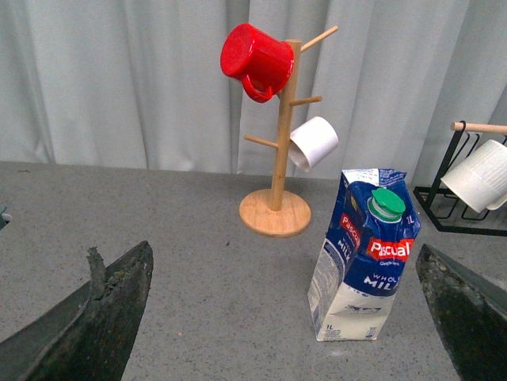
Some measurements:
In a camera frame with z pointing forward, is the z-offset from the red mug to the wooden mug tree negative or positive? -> Positive.
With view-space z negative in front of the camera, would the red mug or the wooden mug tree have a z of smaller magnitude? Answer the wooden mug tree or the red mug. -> The red mug.
